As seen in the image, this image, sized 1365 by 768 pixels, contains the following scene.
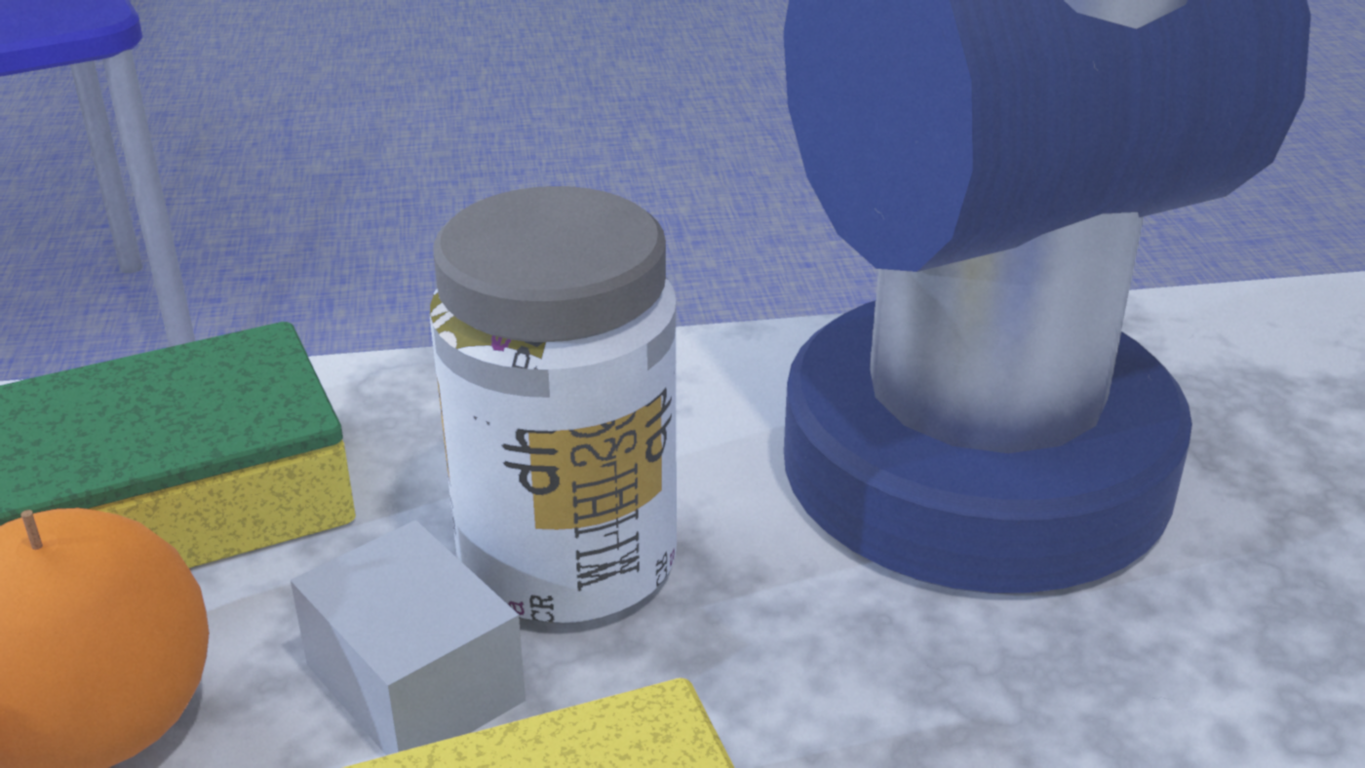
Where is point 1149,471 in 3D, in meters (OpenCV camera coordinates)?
(0.134, 0.025, 0.421)

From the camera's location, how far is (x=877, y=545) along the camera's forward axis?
430 millimetres

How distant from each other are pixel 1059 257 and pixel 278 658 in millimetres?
239

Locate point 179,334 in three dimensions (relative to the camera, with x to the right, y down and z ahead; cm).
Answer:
(-53.9, -5.3, 157.6)

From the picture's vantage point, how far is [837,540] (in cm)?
44.9

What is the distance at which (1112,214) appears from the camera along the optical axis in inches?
15.39

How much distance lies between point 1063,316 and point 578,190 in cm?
13.7

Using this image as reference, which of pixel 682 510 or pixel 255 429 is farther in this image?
pixel 682 510

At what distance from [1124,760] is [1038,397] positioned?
0.10 metres

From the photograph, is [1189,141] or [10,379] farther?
[10,379]

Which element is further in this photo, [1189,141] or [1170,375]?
[1170,375]

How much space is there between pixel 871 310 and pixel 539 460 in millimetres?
158

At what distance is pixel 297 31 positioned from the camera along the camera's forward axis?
2635mm

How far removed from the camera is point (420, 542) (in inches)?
15.75

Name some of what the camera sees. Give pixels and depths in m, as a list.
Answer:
- jar [559,398]: 0.368 m

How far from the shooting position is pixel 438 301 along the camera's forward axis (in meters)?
0.39

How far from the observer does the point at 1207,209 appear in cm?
207.0

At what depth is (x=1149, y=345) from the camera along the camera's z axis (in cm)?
54.0
